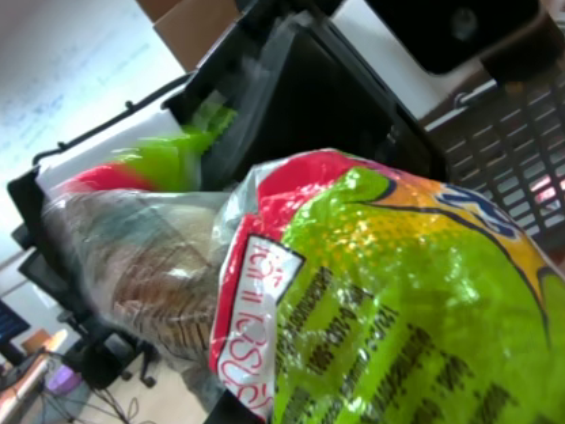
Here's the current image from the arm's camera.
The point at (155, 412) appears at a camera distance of 0.91 m.
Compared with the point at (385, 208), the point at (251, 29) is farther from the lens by 0.09 m.
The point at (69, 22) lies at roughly 2.30 m from the camera.
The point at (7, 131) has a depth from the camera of 2.50 m.
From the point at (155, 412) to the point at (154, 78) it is 1.93 m.
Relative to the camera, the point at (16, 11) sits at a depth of 2.28 m.
